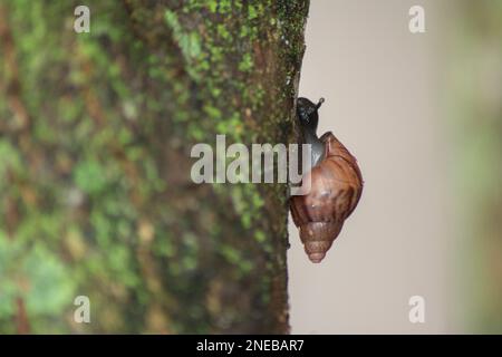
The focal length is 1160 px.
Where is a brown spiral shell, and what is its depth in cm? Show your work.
Location: (327, 199)
Edges: (310, 260), (343, 145)
Apparent size = √((343 − 310)² + (260 − 145)²) = 120 px
Real size ≈ 6.4 cm
Depth = focal length × real size / apparent size = 1160 × 6.4 / 120 = 61.9 cm
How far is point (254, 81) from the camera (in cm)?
54.8
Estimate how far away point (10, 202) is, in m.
0.521
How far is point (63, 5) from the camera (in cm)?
53.3
